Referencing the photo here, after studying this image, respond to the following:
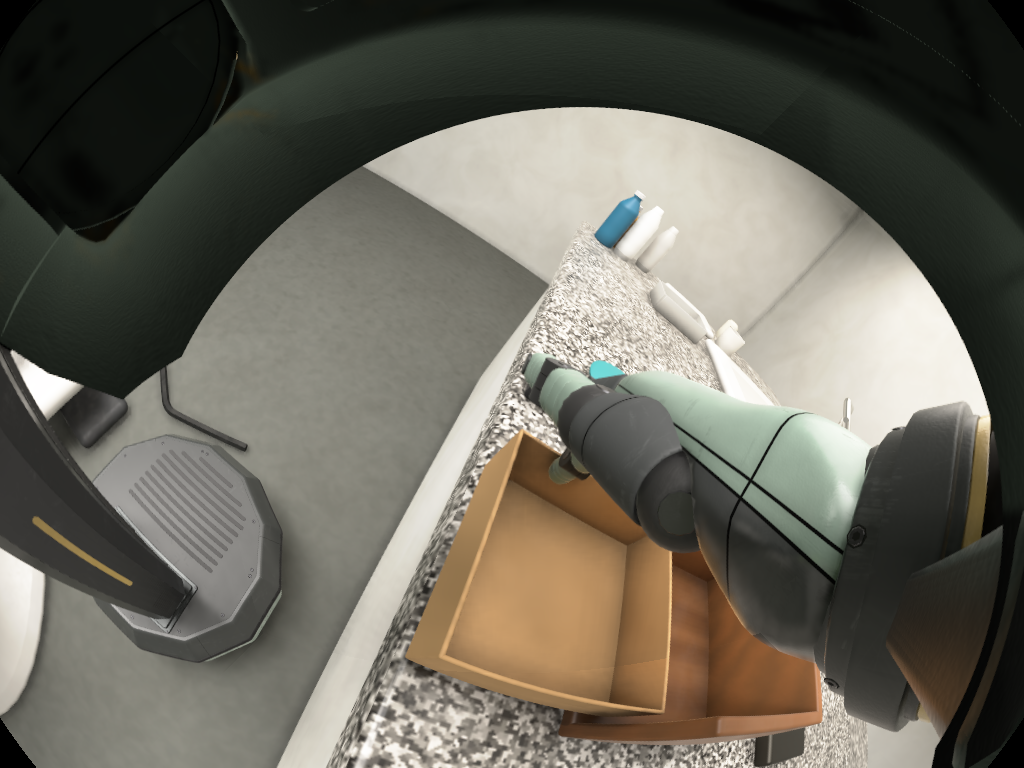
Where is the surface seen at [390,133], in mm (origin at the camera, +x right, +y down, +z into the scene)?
(-7, -14, 16)

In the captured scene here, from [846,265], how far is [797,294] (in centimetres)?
53.4

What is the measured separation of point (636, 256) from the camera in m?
2.782

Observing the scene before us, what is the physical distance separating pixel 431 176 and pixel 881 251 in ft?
12.052

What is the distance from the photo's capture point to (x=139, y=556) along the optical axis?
0.283 meters

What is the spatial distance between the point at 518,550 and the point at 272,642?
0.965 meters

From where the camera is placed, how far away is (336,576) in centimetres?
90.4

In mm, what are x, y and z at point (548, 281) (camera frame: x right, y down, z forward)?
(317, -891, 3109)

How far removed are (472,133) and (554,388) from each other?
10.238ft

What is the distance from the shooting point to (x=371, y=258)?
1.988 metres

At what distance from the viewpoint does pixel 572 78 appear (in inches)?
0.63

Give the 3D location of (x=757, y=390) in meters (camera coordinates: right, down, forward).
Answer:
(0.825, 0.022, 1.050)

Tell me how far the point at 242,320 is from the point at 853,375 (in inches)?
126.32

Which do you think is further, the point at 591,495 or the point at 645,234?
the point at 645,234

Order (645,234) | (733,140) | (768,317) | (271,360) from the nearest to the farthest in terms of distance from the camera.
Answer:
1. (645,234)
2. (271,360)
3. (733,140)
4. (768,317)

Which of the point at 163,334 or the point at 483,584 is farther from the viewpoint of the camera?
the point at 483,584

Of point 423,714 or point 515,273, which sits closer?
point 423,714

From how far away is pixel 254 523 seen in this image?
2.175 ft

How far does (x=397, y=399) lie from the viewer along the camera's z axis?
1469mm

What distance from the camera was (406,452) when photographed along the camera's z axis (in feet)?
4.377

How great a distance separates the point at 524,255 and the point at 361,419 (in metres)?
2.218

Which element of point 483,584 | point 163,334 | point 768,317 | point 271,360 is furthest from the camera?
point 768,317

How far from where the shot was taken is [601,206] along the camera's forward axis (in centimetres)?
262.5
